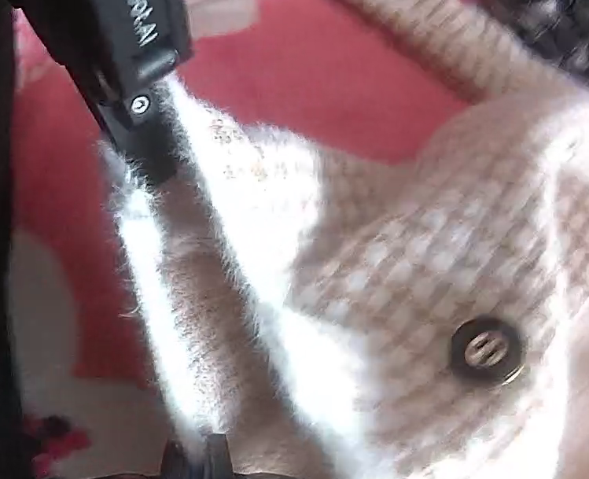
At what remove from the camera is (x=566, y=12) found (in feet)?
1.723

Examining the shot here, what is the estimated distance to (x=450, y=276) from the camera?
0.221 meters

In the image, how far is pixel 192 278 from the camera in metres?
0.181

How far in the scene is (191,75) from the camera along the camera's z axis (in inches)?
13.42

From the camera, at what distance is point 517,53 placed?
1.461 feet

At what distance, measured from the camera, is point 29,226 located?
0.803ft

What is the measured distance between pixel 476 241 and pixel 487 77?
241mm

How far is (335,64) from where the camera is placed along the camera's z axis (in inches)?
15.25

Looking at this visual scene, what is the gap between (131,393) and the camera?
208 millimetres

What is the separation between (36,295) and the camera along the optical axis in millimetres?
225

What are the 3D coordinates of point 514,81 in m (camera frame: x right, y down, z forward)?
(0.170, -0.123, 0.424)

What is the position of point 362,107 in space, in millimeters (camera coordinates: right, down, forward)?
(43, -83, 365)

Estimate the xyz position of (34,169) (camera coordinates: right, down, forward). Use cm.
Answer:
(-12.2, -3.6, 26.4)
